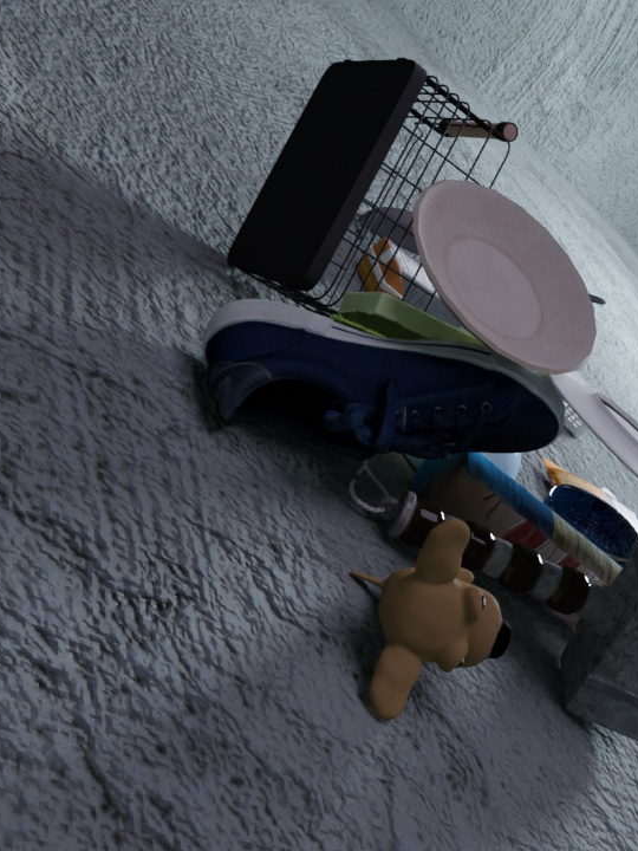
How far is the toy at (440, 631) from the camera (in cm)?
73.8
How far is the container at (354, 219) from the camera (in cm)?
95.2
